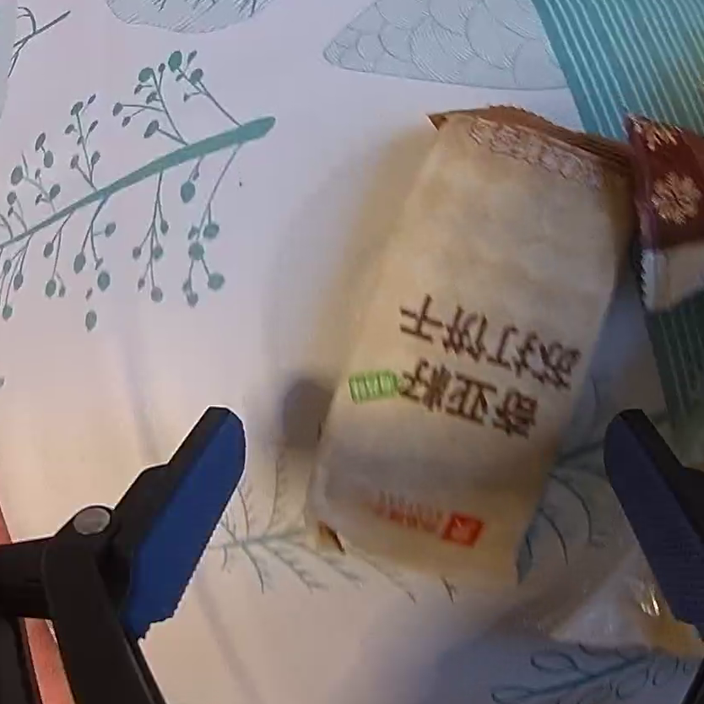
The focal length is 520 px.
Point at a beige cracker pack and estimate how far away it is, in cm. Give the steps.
Pixel: (472, 347)
Edge pixels: (356, 304), (587, 381)
Size in the image = √((587 - 356)² + (381 - 304)²) = 243 px
Actual size ≈ 6.0 cm
Distance from the camera = focal length × actual size / size in the image = 520 × 6.0 / 243 = 12.8 cm
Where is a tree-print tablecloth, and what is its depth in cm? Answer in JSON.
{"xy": [168, 111], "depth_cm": 14.4}
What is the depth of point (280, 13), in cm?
14.8
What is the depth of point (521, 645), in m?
0.13
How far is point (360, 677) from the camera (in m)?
0.12
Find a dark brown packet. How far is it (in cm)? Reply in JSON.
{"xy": [685, 205], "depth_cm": 11.9}
